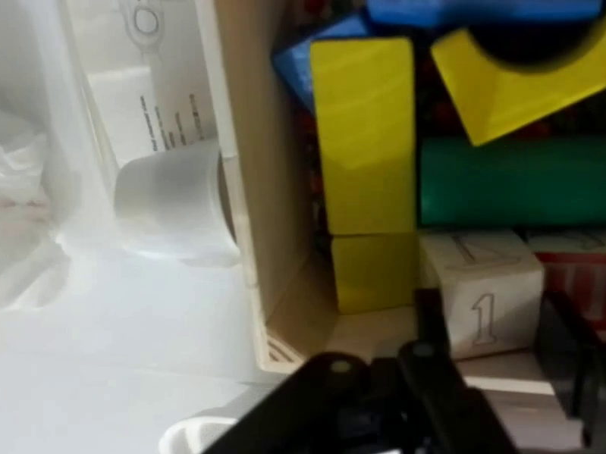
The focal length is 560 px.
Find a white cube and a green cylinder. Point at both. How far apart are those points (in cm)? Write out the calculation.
White cube: at (493, 303), depth ≈ 16.3 cm
Green cylinder: at (523, 182), depth ≈ 16.7 cm
Difference in the image plane ≈ 3.8 cm
Depth difference = 16.7 - 16.3 = 0.4 cm
Total distance = √(difference in the image plane² + depth difference²) = √(3.8² + 0.4²) = 3.8 cm
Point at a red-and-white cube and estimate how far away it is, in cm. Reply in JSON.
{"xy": [588, 281], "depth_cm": 16.9}
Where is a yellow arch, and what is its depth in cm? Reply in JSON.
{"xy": [573, 79], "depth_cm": 15.0}
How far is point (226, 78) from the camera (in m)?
0.138
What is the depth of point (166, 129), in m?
0.211
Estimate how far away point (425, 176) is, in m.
0.172
